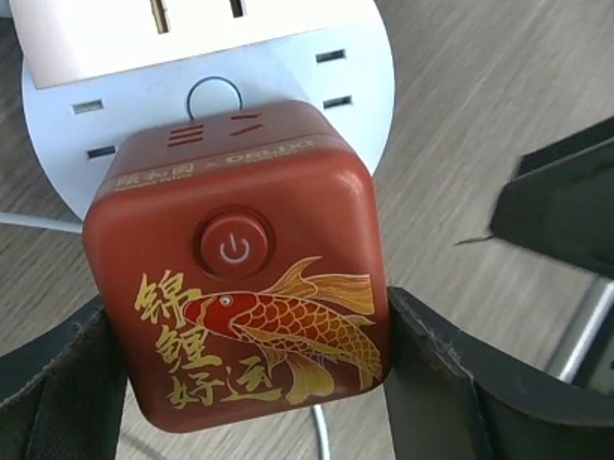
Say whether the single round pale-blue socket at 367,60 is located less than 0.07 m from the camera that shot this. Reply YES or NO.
NO
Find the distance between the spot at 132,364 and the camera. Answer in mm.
around 116 mm
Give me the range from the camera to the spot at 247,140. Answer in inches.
around 4.8 in
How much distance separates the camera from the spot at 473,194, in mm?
around 295 mm
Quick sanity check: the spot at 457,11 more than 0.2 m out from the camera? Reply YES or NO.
YES
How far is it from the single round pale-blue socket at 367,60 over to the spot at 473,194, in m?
around 0.155 m
